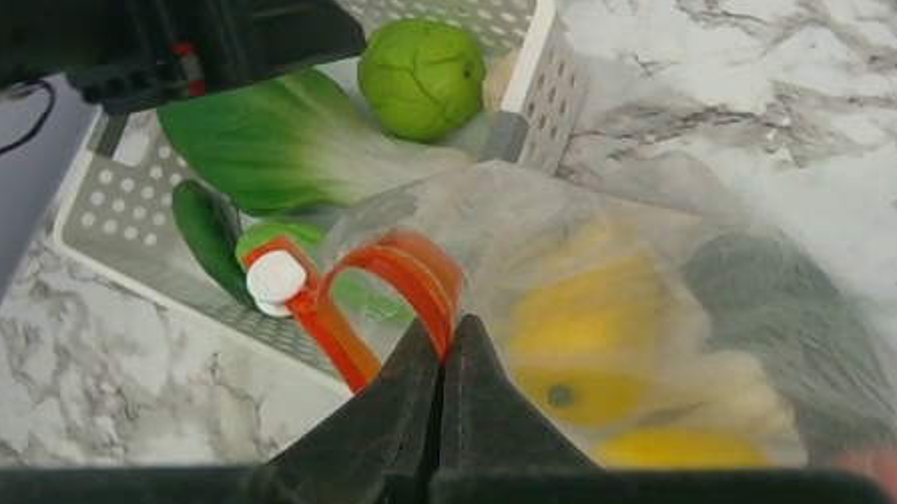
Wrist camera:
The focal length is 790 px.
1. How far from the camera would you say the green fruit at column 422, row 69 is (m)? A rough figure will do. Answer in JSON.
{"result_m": 0.41}
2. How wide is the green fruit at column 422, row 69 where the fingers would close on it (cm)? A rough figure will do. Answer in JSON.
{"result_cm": 7}
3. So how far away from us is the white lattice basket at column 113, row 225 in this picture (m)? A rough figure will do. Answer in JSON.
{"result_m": 0.51}
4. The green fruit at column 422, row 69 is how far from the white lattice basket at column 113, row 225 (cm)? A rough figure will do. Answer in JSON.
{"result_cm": 24}
